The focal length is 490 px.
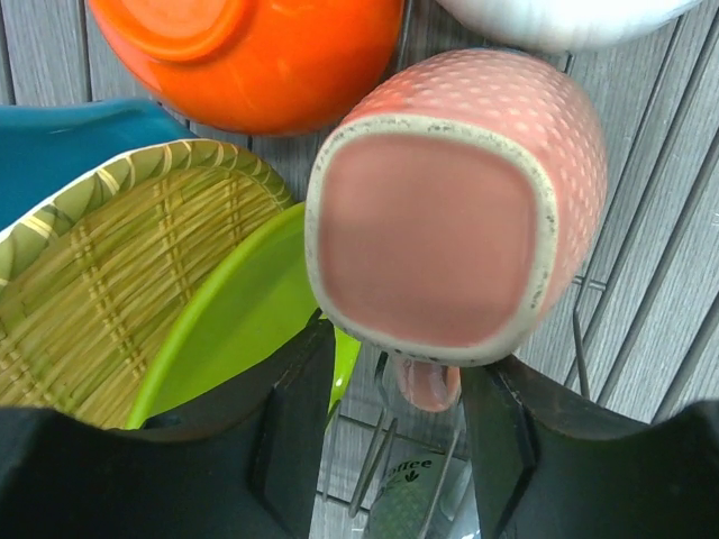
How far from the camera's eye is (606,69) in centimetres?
17.8

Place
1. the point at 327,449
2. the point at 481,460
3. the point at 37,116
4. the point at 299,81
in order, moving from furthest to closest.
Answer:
the point at 327,449, the point at 299,81, the point at 37,116, the point at 481,460

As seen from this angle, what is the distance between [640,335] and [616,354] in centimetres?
1.5

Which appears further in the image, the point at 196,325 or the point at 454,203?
the point at 196,325

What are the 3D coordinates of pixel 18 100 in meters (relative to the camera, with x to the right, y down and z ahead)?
(-0.178, -0.089, 0.270)

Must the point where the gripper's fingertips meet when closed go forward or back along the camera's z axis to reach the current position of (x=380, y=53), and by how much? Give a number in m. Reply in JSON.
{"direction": "forward", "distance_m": 0.021}

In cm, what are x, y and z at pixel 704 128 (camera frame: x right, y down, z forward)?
(13.3, -5.5, 17.5)

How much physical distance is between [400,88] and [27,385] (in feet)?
0.394

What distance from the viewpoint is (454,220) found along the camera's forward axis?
0.290ft

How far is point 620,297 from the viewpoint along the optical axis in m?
0.208

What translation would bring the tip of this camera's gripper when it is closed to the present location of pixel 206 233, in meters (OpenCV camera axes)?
(-0.064, -0.032, 0.026)

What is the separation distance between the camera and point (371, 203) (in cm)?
9.3

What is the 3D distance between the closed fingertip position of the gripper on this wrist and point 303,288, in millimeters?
38

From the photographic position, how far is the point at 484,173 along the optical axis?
8.3 centimetres

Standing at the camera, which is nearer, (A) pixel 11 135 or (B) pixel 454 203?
(B) pixel 454 203

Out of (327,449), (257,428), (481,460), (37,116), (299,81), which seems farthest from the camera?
(327,449)

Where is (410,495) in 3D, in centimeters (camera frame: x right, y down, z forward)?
(2.4, 10.4, 22.1)

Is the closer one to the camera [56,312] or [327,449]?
[56,312]

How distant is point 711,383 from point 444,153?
0.679 ft

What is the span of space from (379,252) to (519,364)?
0.128 feet

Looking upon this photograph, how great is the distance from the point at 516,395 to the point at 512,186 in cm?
3.7

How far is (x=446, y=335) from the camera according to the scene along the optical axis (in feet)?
0.317

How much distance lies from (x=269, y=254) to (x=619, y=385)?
182 mm

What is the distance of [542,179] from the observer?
0.081m

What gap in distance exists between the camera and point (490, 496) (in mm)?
95

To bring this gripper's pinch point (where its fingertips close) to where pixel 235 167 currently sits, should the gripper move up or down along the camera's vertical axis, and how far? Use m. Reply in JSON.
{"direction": "up", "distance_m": 0.052}

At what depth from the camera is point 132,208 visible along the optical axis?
137 mm
